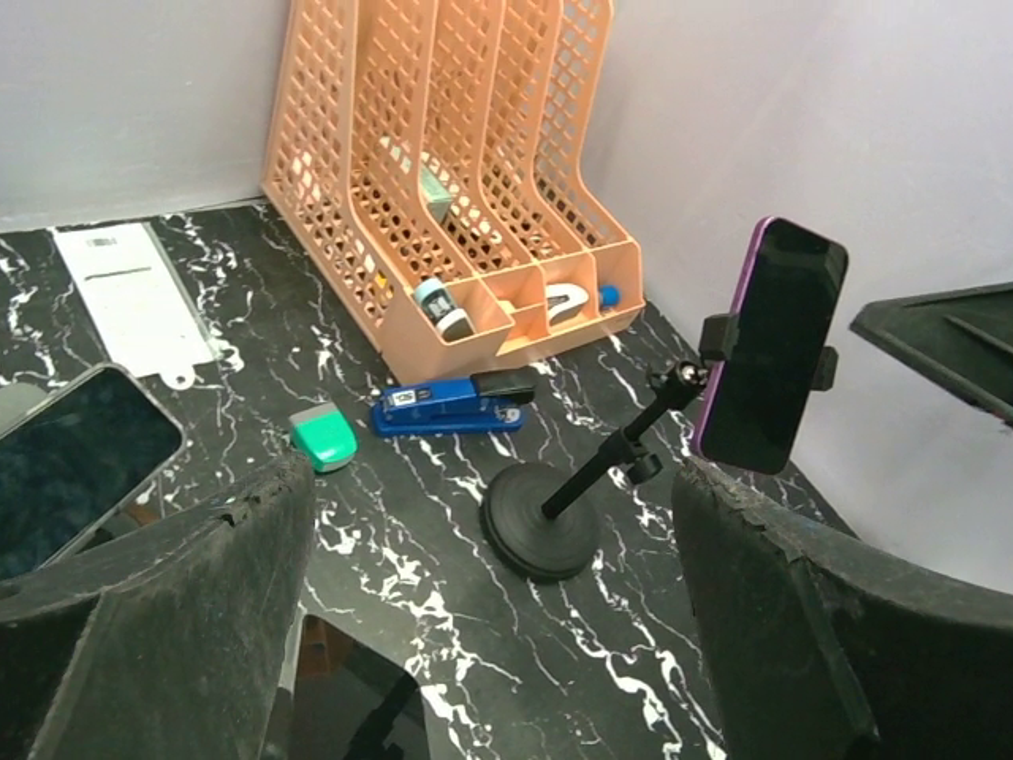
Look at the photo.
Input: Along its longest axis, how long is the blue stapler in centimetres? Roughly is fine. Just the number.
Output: 15
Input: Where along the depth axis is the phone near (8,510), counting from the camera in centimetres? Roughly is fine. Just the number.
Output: 37
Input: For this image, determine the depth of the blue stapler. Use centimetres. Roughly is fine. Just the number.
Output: 63
